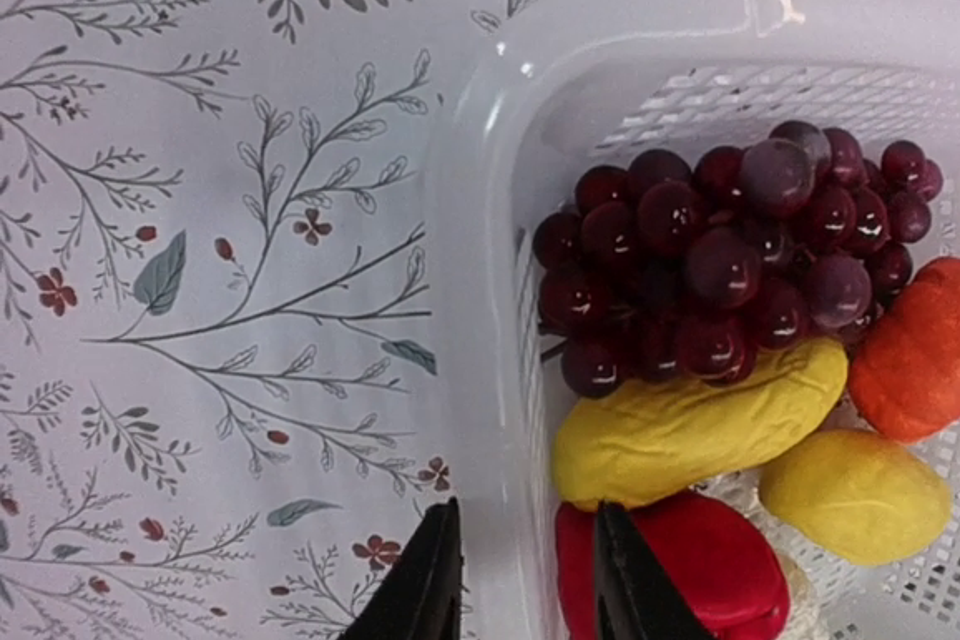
How do I reposition the tool tip sideways and up or down so it's aimed at the red pepper?
a. 5.5 cm to the right and 5.4 cm down b. 5.5 cm to the right and 5.4 cm up c. 5.5 cm to the left and 5.4 cm up d. 5.5 cm to the left and 5.4 cm down
a
which direction should the robot hand go, and how much, to face the basket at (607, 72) straight on
a. 1.4 cm to the right and 7.2 cm up b. 1.4 cm to the right and 7.2 cm down
a
Please estimate how far the red pepper lies ahead of the gripper tips along its pointing axis. Report lengths in centimetres.
2.1 cm
How far is it, along the gripper's heading, from the fingertips to the basket?
a. 3.7 cm b. 6.3 cm
a
